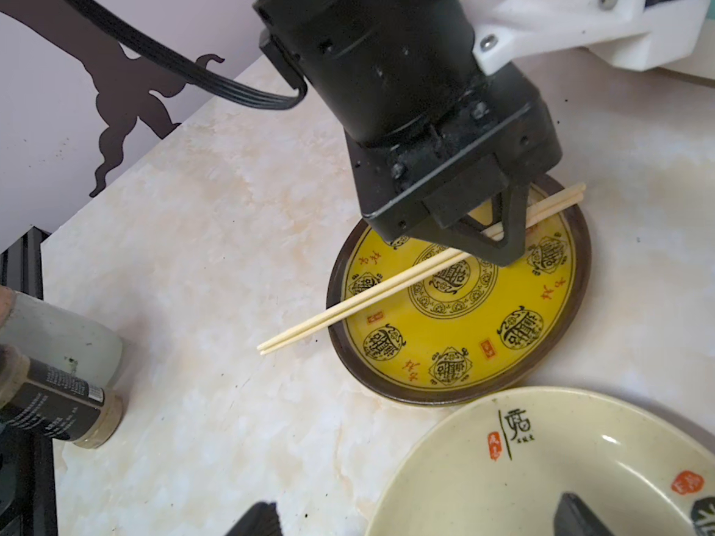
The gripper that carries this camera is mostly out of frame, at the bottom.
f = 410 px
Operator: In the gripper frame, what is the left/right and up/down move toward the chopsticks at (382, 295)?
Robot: 2.1 cm left; 2.1 cm down
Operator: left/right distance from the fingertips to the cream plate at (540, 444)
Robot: 5.2 cm right
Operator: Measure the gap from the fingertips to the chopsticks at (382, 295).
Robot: 15.2 cm
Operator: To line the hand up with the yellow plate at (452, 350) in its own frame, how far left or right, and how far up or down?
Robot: 1.8 cm right; 3.5 cm down
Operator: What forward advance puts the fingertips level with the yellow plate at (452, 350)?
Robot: 11.8 cm
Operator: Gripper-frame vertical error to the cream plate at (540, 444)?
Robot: 4.5 cm down
